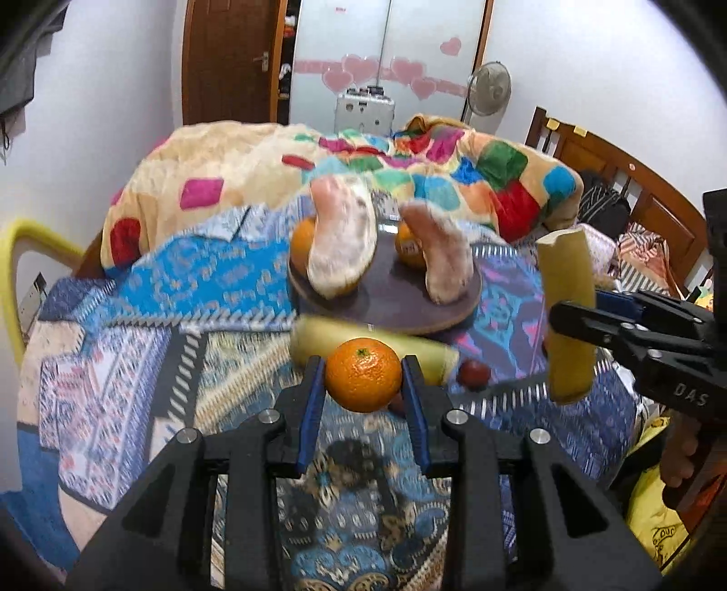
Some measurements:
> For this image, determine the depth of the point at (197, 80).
about 157.2 cm
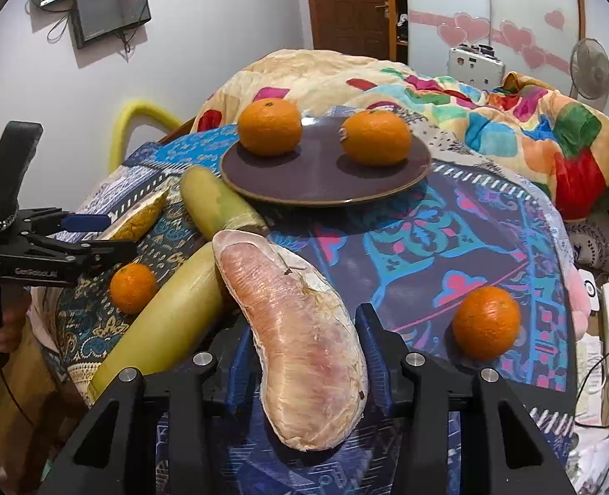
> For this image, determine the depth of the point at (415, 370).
about 6.8 cm
